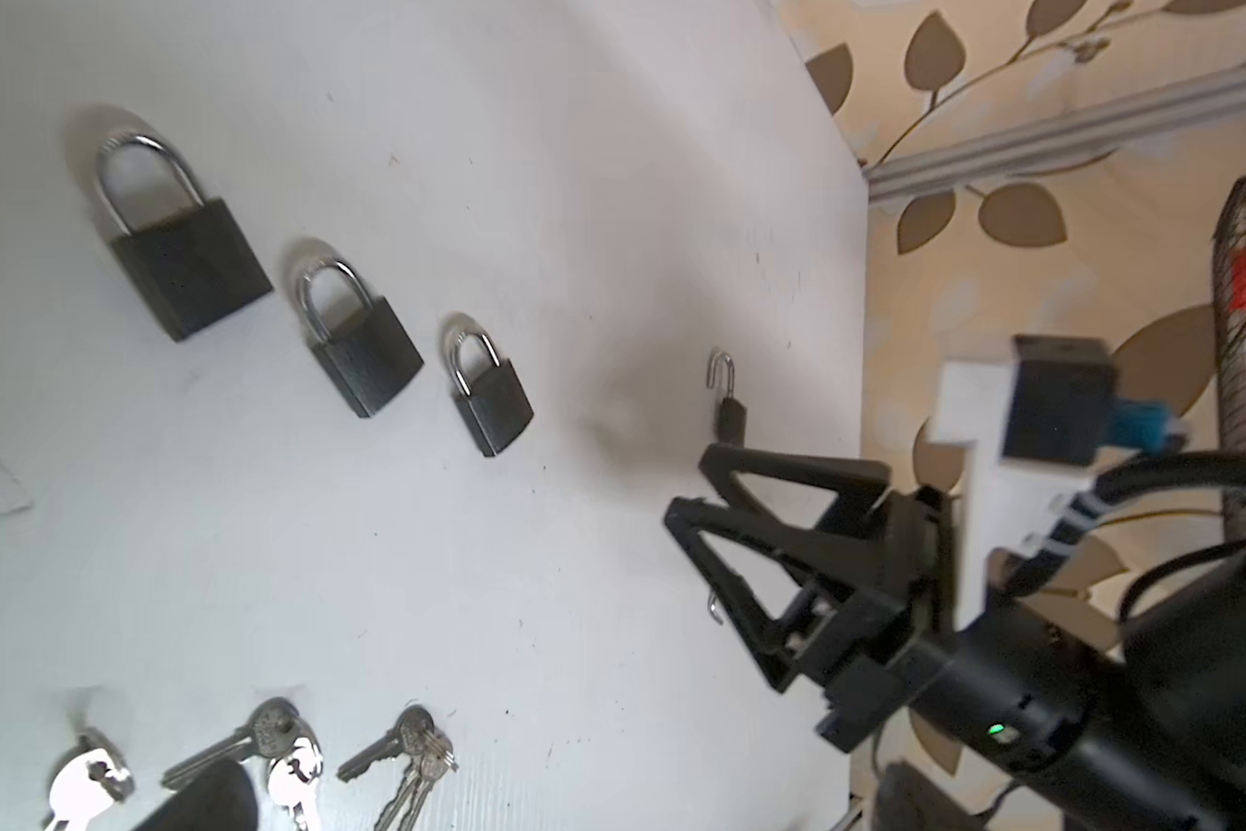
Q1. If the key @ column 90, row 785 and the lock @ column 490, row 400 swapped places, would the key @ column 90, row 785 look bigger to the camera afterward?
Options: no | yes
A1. no

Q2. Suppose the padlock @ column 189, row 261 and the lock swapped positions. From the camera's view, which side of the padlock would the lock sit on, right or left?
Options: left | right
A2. left

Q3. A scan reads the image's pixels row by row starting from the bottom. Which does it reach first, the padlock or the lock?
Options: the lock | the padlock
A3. the lock

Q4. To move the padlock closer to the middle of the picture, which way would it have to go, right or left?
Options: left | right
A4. right

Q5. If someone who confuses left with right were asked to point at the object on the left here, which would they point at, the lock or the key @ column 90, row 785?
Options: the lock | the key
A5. the lock

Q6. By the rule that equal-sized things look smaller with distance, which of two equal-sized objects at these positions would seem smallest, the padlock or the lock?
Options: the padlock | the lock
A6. the lock

